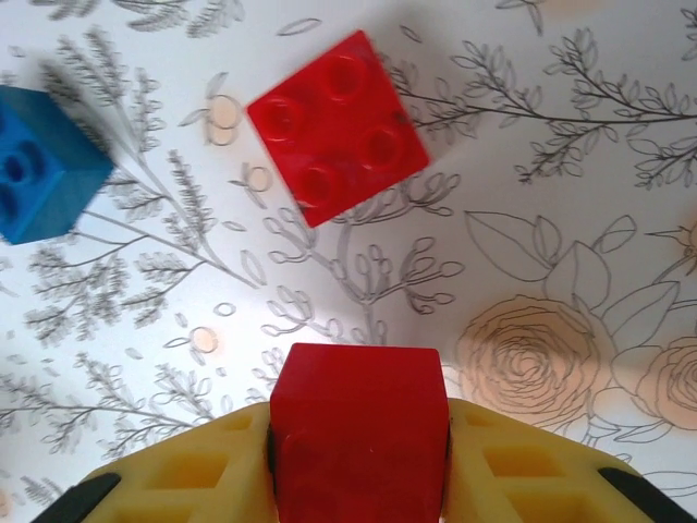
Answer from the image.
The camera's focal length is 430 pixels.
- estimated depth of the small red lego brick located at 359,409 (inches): 2.9
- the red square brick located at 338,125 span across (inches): 1.2
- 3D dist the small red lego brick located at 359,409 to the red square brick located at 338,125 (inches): 2.2
